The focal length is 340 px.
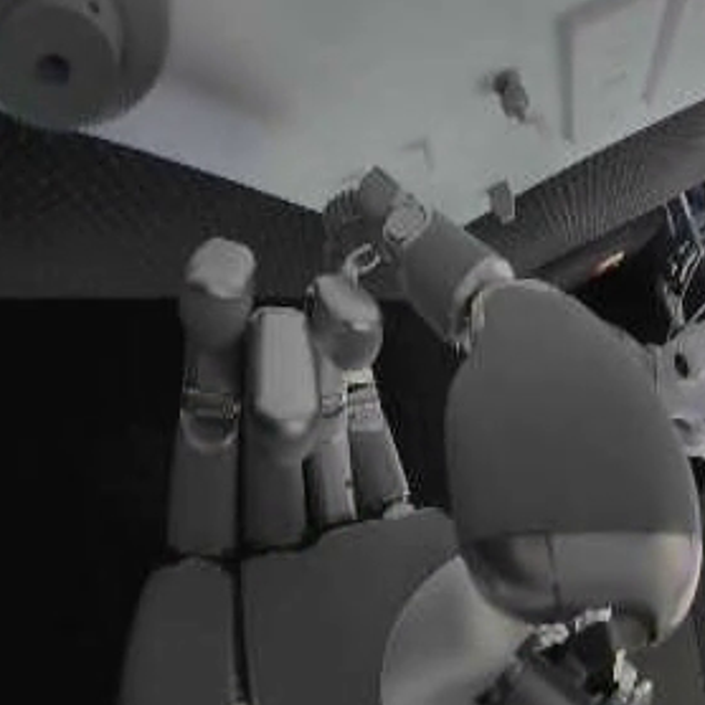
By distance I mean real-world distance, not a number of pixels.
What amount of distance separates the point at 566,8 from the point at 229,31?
13.2cm

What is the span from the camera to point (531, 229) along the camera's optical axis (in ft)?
1.291

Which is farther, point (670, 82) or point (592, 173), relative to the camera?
point (592, 173)

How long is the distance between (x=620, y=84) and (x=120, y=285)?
0.339 meters

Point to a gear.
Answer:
(62,11)

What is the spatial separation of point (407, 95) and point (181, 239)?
14.7 centimetres

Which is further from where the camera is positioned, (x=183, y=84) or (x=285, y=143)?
(x=285, y=143)

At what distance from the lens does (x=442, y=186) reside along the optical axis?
0.224 meters

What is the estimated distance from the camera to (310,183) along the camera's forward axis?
7.10 inches

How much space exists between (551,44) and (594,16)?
0.024m

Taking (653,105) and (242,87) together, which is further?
(653,105)

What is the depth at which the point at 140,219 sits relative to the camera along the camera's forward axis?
16.1 centimetres

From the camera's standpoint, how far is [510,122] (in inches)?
6.59

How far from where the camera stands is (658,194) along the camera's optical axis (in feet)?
1.278

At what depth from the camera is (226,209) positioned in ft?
0.598

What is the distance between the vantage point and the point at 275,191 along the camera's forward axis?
0.581 feet

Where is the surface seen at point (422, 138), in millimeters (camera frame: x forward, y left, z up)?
(167, -36, 93)

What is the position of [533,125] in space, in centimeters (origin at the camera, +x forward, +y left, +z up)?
(17.2, -11.0, 11.3)
